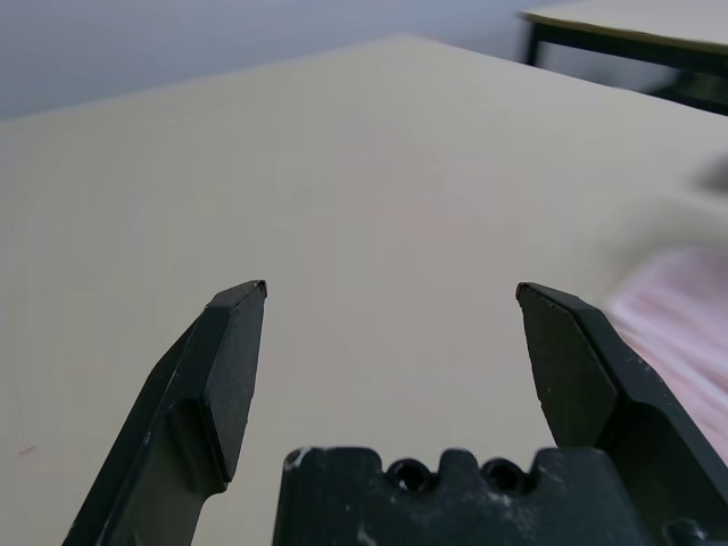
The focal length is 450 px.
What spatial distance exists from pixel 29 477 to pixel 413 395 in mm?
227

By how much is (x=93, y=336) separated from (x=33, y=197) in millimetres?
279

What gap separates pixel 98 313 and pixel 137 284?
39 mm

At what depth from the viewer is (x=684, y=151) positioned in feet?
1.754

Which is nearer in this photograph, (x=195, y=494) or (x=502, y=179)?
(x=195, y=494)

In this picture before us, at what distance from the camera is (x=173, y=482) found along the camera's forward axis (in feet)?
0.242

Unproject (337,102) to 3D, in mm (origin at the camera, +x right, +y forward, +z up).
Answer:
(-41, 707, 274)

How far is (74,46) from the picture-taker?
0.747 m

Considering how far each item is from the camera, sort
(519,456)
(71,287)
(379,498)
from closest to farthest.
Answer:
(379,498) → (519,456) → (71,287)

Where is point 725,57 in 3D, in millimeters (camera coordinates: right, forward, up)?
(980, 1207, 593)

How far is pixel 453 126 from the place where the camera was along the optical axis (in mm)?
616

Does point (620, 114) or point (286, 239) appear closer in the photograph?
point (286, 239)

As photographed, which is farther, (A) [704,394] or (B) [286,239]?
(B) [286,239]

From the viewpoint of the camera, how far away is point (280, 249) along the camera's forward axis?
414mm

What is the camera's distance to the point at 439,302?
1.160 feet

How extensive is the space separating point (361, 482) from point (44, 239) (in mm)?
500

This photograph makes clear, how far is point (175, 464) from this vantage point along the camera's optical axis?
7.5 centimetres

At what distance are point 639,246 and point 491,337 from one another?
187 mm

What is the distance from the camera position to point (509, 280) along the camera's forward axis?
0.370 metres

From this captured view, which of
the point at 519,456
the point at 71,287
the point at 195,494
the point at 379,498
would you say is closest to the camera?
the point at 379,498

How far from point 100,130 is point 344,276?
513 mm

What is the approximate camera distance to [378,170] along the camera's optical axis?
0.528 meters

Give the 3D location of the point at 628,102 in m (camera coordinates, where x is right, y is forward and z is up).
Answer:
(0.393, 0.659, 0.257)
